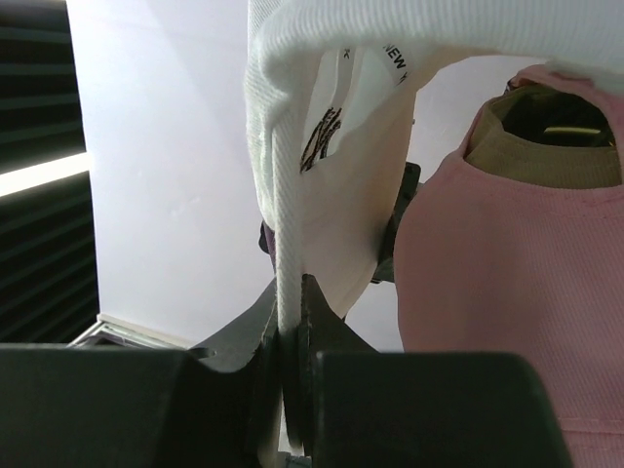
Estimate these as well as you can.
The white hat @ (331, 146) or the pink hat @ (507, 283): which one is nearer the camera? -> The pink hat.
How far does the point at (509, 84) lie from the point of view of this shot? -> 17.8 cm.
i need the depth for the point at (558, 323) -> 10.6 cm.
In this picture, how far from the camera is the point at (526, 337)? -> 11.3 cm.
